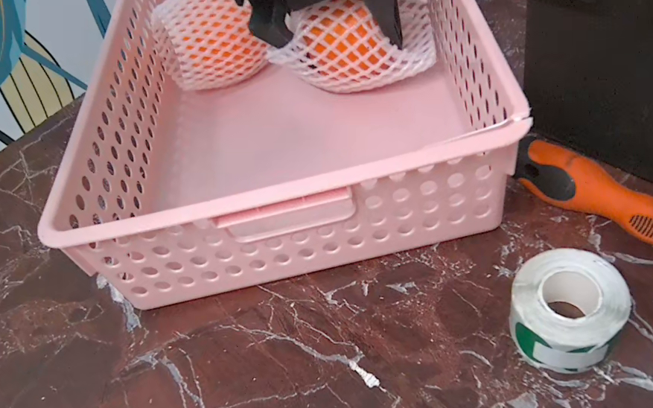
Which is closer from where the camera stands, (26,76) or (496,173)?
(496,173)

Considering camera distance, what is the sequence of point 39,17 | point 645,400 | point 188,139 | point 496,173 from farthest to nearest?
point 39,17
point 188,139
point 496,173
point 645,400

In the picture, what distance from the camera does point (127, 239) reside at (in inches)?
10.69

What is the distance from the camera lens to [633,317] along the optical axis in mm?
247

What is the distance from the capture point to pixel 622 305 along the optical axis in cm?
22.4

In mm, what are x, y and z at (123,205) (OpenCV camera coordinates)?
(-133, 4, 346)

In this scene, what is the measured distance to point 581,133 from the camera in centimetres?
31.2

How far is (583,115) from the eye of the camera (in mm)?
304

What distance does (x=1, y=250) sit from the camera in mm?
403

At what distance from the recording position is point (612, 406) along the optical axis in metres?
0.220

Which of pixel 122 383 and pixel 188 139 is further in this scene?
pixel 188 139

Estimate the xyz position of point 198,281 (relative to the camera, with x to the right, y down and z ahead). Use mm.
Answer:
(-76, 45, 305)

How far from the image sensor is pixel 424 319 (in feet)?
0.903

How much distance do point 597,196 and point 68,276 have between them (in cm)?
35.2

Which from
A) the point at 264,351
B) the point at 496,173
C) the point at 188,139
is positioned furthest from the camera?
the point at 188,139

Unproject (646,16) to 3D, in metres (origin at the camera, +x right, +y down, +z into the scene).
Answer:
(0.153, -0.082, 0.242)

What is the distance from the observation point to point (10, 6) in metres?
0.535

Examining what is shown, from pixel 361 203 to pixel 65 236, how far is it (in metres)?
0.149

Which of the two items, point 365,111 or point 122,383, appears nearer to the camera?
point 122,383

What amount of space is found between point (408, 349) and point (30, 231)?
1.030 ft

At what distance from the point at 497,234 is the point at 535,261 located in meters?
0.051

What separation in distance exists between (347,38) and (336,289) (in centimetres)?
17.5

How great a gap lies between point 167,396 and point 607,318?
236 mm
